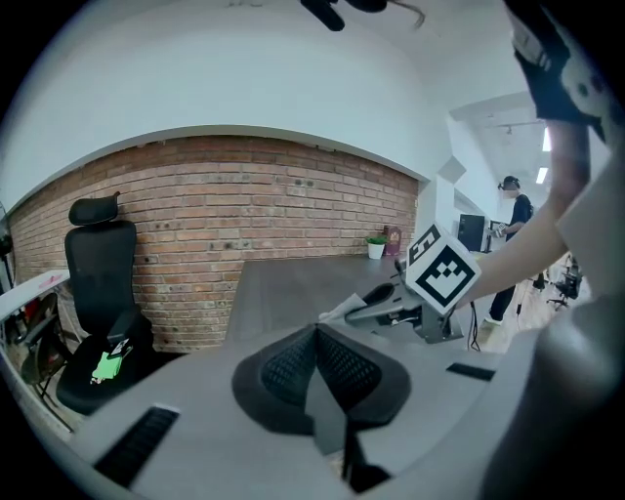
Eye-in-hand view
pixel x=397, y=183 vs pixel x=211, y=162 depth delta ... 43.2 cm
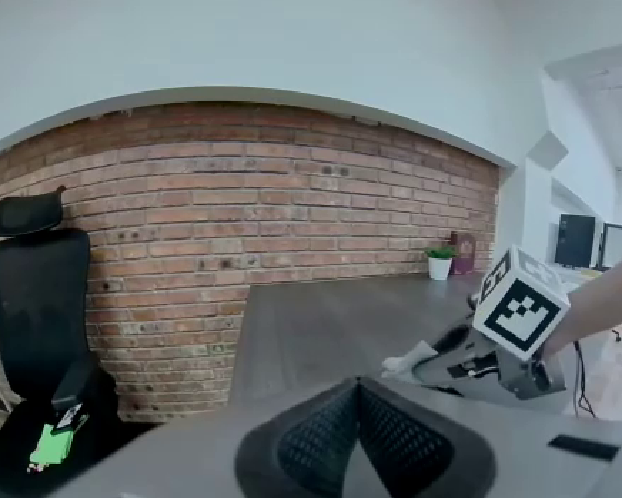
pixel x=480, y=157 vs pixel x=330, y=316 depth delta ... 45.5 cm
